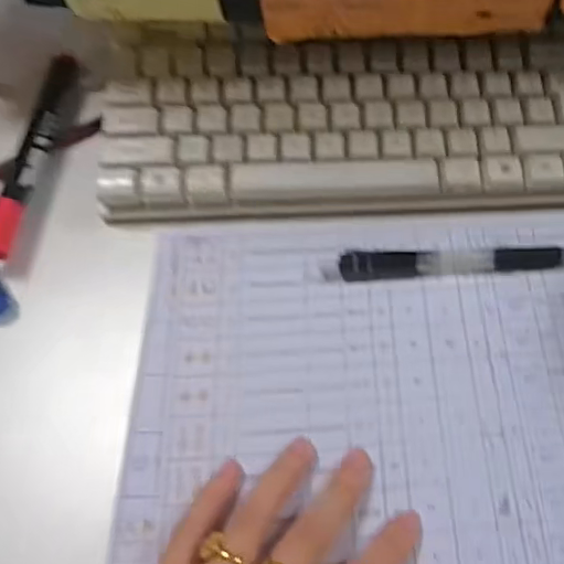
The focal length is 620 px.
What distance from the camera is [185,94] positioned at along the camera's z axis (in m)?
0.366

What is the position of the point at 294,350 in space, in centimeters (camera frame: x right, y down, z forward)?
(0.7, 3.5, 32.4)

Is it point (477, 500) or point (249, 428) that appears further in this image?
point (249, 428)

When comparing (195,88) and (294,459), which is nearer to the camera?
(294,459)

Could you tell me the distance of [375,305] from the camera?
1.078 feet

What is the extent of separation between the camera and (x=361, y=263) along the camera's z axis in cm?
33.0

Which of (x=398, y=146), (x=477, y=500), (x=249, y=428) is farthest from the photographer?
(x=398, y=146)

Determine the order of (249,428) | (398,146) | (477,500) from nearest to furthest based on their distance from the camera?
(477,500), (249,428), (398,146)

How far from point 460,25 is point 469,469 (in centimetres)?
23.1

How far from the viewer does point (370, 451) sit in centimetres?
29.5

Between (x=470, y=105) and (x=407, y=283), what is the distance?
0.370ft

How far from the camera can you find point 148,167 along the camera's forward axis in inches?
13.88

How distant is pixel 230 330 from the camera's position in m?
0.332

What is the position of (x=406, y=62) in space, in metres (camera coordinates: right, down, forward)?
(0.074, -0.131, 0.356)

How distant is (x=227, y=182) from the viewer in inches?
13.73

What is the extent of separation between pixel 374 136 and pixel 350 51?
0.057m

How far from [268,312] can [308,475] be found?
3.39 inches

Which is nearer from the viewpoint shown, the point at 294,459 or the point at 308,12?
the point at 294,459

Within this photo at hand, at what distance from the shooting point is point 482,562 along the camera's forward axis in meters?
0.266

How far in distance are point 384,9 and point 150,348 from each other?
0.214 m

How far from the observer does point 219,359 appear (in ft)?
1.066

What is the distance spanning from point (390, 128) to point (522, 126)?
3.03 inches

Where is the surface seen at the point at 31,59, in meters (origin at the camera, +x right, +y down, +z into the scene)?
(-0.151, -0.138, 0.406)
